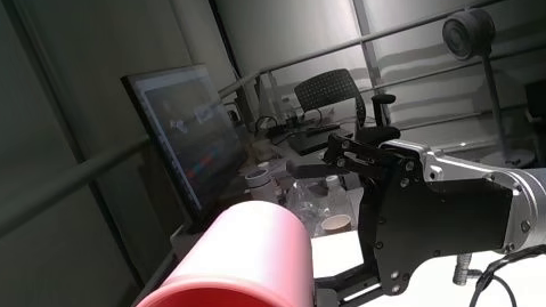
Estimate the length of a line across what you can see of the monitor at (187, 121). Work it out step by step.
Real span: about 36.0 cm
Endpoints: (162, 71), (222, 190)
Span in the image = sqrt((222 - 162)^2 + (190 - 71)^2) = 133 px
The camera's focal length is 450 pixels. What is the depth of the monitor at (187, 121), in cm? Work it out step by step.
Depth = focal length * real span / span in the image = 450 * 36.0 / 133 = 121.8 cm
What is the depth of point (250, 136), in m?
2.252
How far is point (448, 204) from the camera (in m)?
0.280
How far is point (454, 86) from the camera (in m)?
3.381
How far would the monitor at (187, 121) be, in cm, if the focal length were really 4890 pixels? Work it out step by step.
Depth = focal length * real span / span in the image = 4890 * 36.0 / 133 = 1323.6 cm
